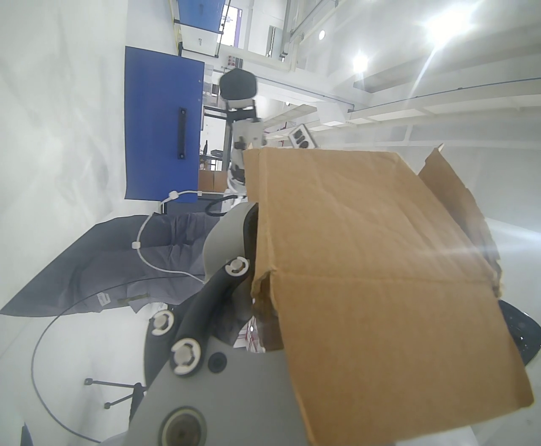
Now determine: the spot at (56, 213) or the spot at (429, 99), which is farther from the camera?

the spot at (429, 99)

In this picture, how far from the camera is the spot at (77, 377)?

approx. 1.36 m

Range to the spot at (426, 42)?

approx. 3.70 m

How far does the camera sit from the spot at (447, 82)?

approx. 3.90 m

What's the z-distance of the spot at (120, 145) from the camera?

approx. 0.46 m

Does the spot at (58, 118) fall at a range of less than 0.4 m from the camera? (Y/N)

Y

Find the distance between the spot at (429, 99) and the spot at (426, 42).

approx. 1.19 m

